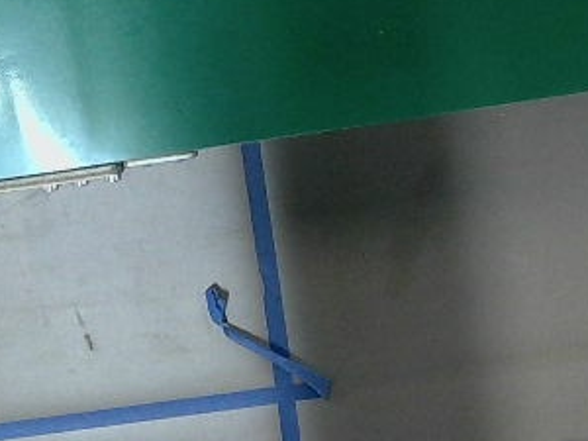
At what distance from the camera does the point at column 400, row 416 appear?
51.7 centimeters.
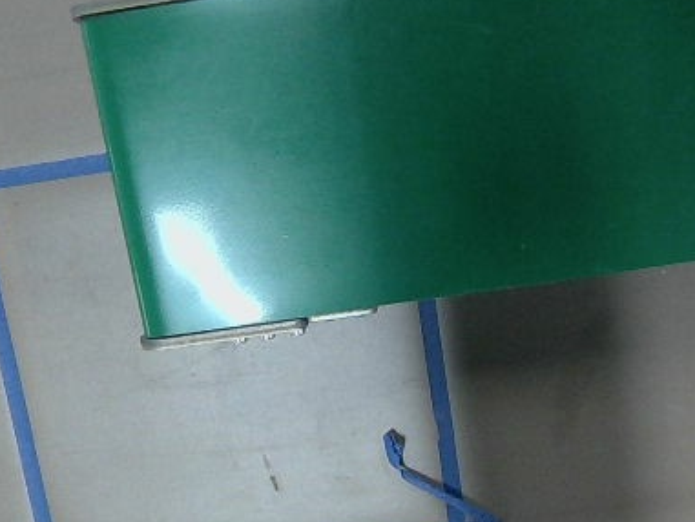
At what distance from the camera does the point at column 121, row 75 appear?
38.8 centimeters.
